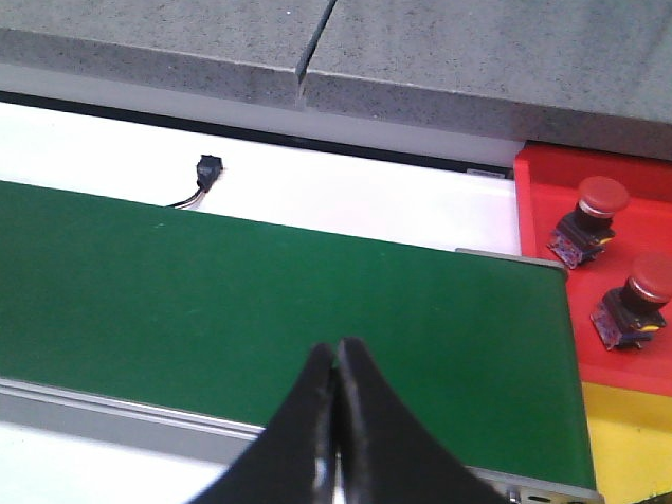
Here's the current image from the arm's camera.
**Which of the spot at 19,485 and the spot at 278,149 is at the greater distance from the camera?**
spot at 278,149

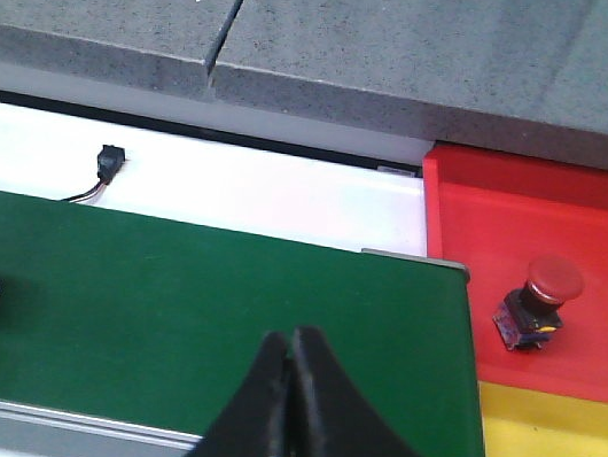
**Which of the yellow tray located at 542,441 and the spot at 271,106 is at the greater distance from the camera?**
spot at 271,106

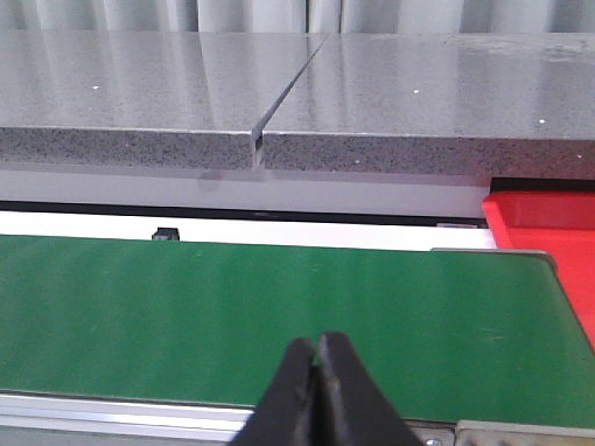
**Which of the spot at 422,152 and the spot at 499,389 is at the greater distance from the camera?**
spot at 422,152

